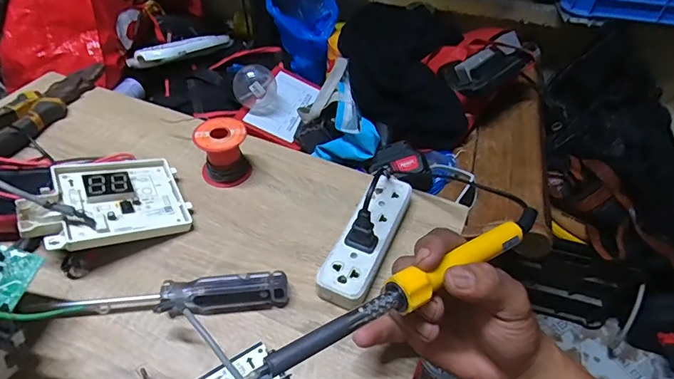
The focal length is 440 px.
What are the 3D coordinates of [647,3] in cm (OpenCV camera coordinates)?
(64.3, -38.4, 91.0)

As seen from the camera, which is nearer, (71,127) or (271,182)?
(271,182)

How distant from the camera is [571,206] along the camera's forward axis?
37.41 inches

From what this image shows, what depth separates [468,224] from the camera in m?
0.79

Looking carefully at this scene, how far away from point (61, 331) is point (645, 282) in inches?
44.67

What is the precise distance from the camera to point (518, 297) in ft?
0.97

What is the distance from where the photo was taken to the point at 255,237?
425mm

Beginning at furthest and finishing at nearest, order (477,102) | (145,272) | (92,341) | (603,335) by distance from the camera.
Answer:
(603,335)
(477,102)
(145,272)
(92,341)

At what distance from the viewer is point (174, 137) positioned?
0.52 metres

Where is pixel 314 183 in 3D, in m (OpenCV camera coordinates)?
(-0.024, -0.007, 0.475)

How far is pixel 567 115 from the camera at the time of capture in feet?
3.17

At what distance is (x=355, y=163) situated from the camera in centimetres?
89.6

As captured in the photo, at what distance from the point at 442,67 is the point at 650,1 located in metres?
0.45

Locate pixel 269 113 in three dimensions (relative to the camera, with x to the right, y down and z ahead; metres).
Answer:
(-0.152, -0.171, 0.991)

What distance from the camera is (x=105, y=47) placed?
1.01 m

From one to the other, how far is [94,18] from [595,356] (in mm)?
1433

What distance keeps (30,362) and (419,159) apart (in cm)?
64.8

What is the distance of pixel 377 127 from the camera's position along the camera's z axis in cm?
91.2

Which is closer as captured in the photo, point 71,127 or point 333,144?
point 71,127

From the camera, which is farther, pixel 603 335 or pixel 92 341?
pixel 603 335

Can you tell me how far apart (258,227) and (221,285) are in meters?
0.08

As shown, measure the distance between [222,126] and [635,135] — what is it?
875 mm

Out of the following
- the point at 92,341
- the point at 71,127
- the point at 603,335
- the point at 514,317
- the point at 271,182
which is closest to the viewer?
the point at 514,317
